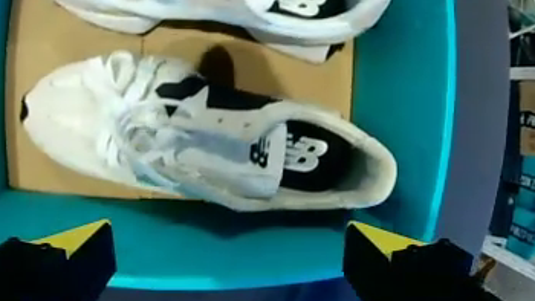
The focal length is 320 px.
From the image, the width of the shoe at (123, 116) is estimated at 7.6 cm.
